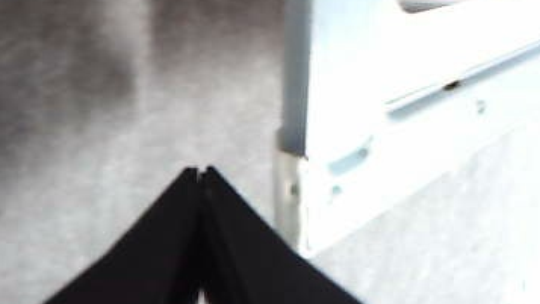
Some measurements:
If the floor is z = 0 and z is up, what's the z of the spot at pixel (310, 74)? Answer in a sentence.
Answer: Its height is 0.045 metres.
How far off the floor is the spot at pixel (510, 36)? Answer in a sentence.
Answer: It's 0.046 metres up.
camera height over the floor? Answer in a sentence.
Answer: The camera is at 0.106 metres.
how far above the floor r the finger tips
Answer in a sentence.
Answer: The drop is 0.032 metres.
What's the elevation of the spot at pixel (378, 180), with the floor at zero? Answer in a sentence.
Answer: It's 0.047 metres up.
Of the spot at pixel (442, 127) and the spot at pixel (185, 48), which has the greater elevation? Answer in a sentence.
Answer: It's the spot at pixel (442, 127).
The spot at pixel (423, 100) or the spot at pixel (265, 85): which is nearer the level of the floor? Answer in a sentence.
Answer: It's the spot at pixel (265, 85).
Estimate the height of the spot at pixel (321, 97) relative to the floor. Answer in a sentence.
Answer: Its height is 0.046 metres.
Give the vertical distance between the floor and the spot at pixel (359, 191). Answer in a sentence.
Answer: Its height is 0.047 metres.
